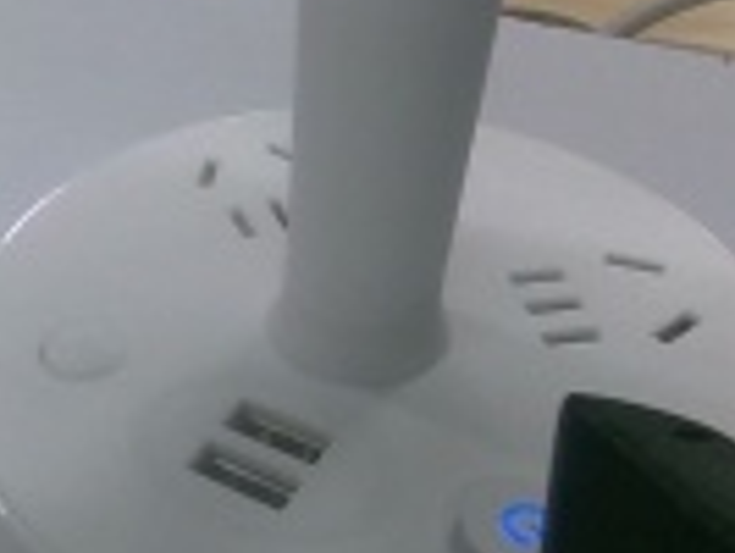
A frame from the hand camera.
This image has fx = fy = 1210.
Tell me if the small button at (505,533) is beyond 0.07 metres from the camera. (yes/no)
yes
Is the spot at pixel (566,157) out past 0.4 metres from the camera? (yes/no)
no
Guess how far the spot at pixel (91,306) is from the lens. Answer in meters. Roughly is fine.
Estimated at 0.17 metres.
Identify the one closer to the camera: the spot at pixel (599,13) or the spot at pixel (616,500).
the spot at pixel (616,500)
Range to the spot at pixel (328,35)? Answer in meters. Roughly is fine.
Maybe 0.14 metres.
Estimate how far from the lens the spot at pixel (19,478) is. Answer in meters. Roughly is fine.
0.14 metres from the camera.
